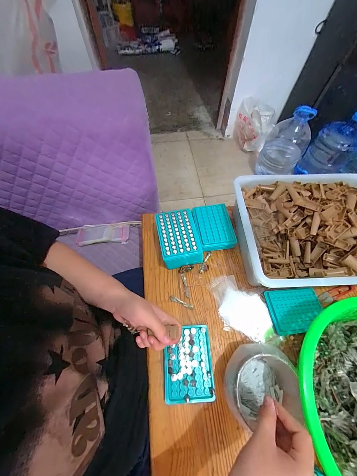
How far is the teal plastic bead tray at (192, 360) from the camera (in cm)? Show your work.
Opposite edges: (185, 325), (190, 403)
Actual size ≈ 16.0 cm
Size in the image = sqrt((190 - 185)^2 + (403 - 325)^2) = 78 px
Focal length ≈ 190 px
Distance = focal length * actual size / size in the image = 190 * 16.0 / 78 = 39.0 cm
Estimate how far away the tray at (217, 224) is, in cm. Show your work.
Opposite edges: (208, 205), (221, 250)
Actual size ≈ 13.0 cm
Size in the image = sqrt((221 - 208)^2 + (250 - 205)^2) = 47 px
Distance = focal length * actual size / size in the image = 190 * 13.0 / 47 = 52.6 cm
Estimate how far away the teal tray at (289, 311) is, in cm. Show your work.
Opposite edges: (267, 307), (322, 307)
Actual size ≈ 12.6 cm
Size in the image = 322 - 267 = 55 px
Distance = focal length * actual size / size in the image = 190 * 12.6 / 55 = 43.5 cm
